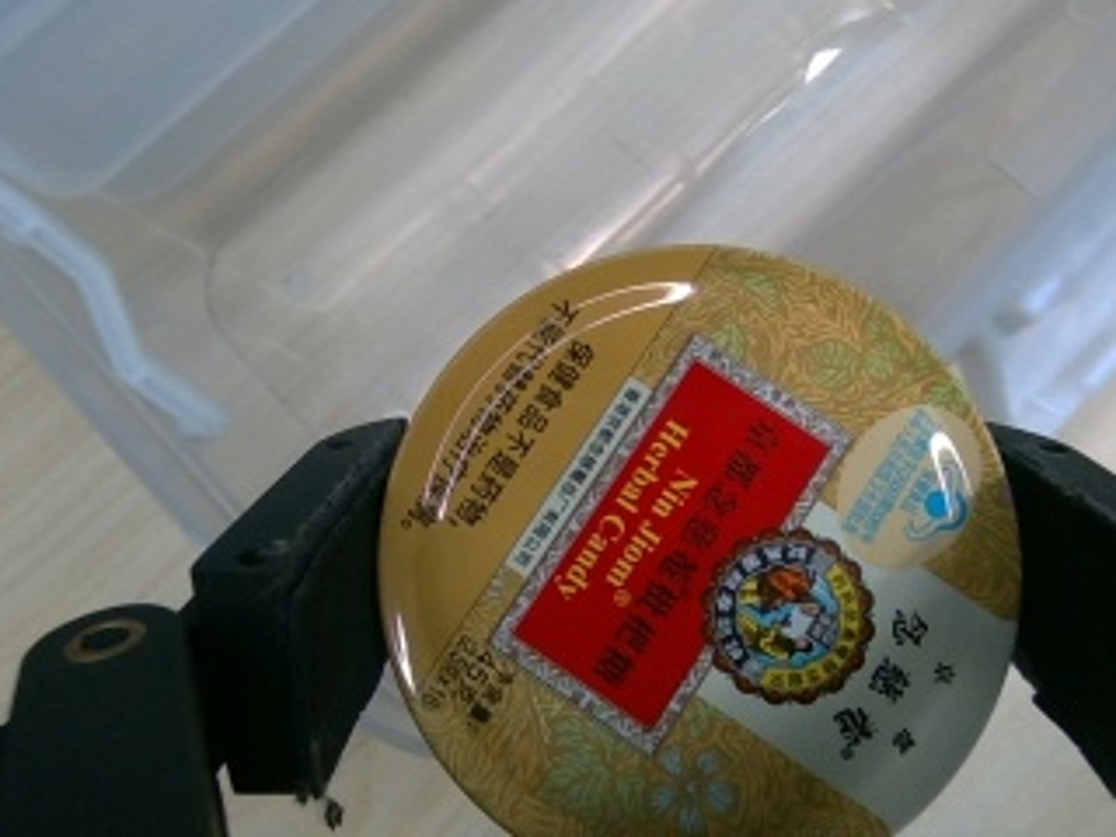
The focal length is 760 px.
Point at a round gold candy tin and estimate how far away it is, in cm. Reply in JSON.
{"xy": [702, 531], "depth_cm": 7.7}
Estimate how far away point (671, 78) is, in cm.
25.1
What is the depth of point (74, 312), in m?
0.242
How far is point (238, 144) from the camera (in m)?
0.250
